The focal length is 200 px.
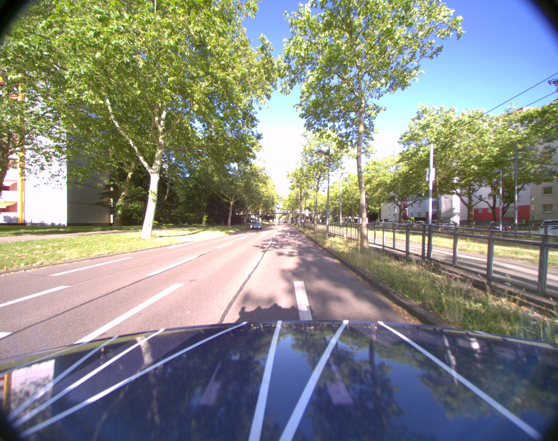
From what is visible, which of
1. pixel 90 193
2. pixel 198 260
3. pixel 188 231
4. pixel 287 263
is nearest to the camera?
pixel 287 263

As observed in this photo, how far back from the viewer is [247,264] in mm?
7752

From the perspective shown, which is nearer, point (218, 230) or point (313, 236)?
point (313, 236)

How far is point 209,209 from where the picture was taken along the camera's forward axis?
155 feet

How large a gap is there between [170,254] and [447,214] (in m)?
54.1

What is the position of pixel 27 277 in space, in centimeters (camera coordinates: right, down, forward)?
(-809, 176, 628)

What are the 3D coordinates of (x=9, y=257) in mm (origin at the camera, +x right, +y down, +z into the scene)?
(-10367, 1325, 7508)

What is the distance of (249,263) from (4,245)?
11.1 metres

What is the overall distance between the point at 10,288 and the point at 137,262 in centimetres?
344

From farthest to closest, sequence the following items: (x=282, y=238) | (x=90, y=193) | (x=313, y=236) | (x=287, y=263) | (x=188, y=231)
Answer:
(x=90, y=193) → (x=188, y=231) → (x=282, y=238) → (x=313, y=236) → (x=287, y=263)

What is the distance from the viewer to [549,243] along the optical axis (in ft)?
34.7

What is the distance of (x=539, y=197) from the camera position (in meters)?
31.8

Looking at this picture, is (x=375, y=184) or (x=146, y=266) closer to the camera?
(x=146, y=266)

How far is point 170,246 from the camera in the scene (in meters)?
13.0

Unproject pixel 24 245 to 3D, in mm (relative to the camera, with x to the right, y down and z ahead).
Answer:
(-11745, 1065, 9018)

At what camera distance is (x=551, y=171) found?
2572 centimetres

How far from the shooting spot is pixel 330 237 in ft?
47.6

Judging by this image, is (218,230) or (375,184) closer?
(218,230)

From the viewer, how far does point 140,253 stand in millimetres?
10742

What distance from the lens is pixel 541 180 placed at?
2575 cm

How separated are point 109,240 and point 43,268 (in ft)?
17.9

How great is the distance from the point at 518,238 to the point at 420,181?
15.6 metres

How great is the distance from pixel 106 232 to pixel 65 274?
14.2 metres
